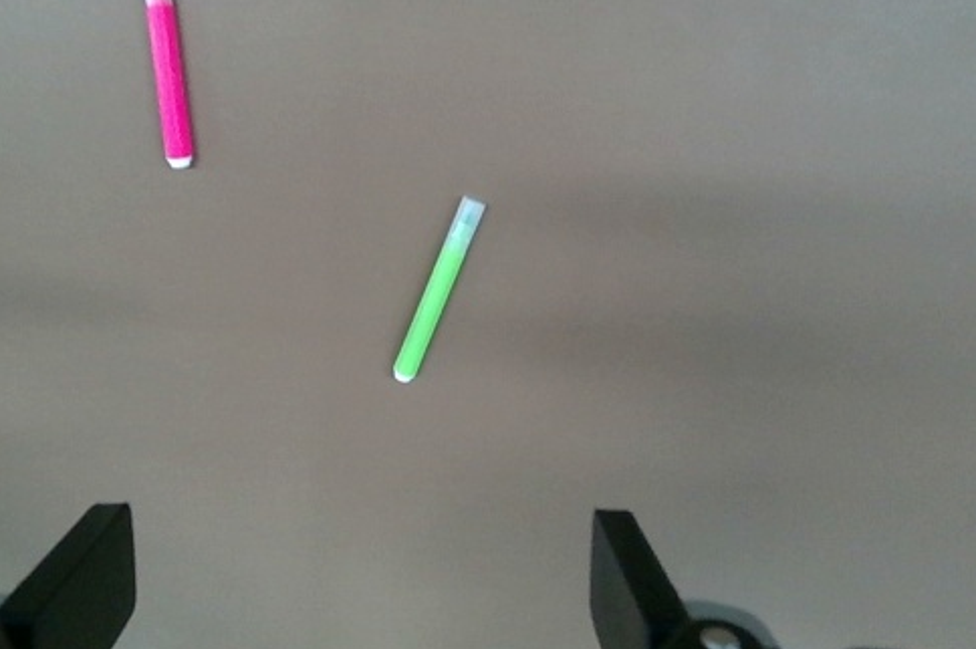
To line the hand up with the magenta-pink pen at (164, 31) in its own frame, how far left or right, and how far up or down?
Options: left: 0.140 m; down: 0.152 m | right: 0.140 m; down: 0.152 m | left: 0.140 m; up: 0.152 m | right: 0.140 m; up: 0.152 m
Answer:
left: 0.140 m; up: 0.152 m
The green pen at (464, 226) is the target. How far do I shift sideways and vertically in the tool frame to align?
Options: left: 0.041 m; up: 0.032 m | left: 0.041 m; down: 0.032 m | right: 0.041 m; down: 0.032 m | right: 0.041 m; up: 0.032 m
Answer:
right: 0.041 m; up: 0.032 m
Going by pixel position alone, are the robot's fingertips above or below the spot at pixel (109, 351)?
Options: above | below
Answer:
below
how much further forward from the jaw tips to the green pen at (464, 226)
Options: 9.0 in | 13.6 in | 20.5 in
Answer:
13.6 in
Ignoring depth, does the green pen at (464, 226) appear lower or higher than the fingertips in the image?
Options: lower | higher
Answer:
higher
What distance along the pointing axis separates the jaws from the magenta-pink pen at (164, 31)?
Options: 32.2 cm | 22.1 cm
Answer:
32.2 cm
